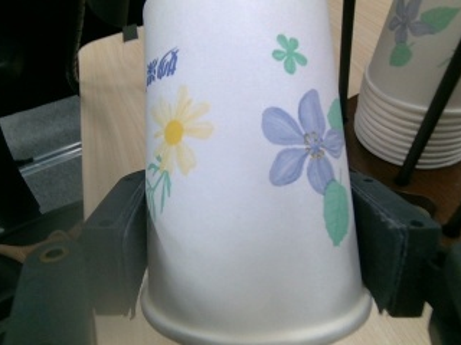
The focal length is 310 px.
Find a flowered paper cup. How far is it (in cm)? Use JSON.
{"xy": [254, 282], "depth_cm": 5.5}
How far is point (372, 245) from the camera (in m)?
0.069
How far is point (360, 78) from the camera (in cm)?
28.1
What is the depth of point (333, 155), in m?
0.062
